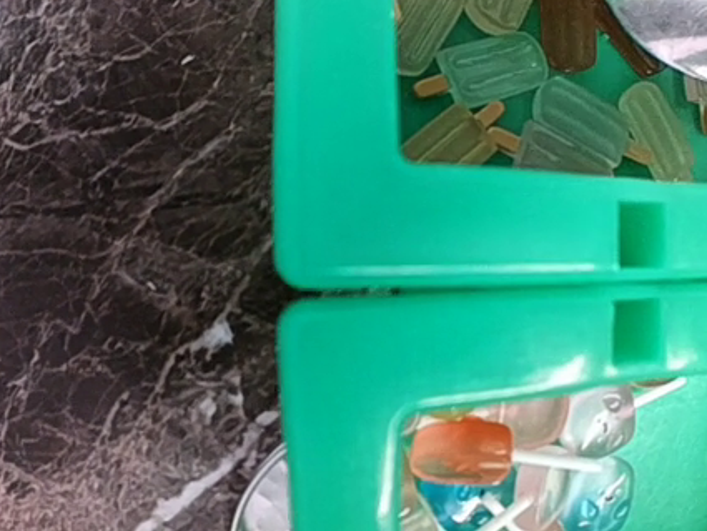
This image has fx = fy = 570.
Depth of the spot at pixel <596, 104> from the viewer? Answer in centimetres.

13.5 centimetres

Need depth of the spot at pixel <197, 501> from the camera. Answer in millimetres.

143 millimetres

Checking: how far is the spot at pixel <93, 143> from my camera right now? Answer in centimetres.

12.5 centimetres

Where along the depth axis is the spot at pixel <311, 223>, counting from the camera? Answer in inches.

1.8 inches

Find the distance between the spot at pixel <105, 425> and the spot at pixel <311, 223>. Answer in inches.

4.6 inches

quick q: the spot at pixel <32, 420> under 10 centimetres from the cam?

no

